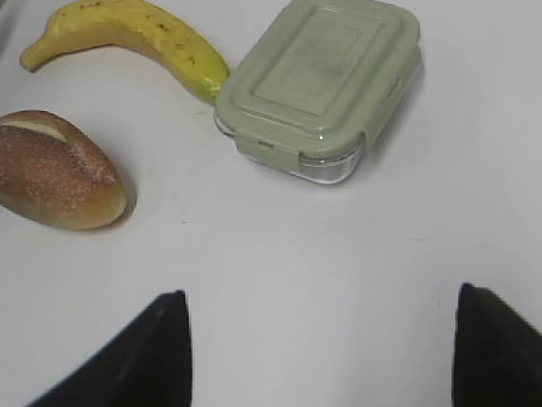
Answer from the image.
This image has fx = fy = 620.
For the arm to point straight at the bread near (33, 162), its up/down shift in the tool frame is 6.0 centimetres down.
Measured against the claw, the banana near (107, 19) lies left.
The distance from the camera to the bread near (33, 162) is 37.7 centimetres.
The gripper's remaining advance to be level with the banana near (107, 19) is 41.4 centimetres.
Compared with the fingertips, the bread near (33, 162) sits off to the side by 16.7 centimetres to the left.
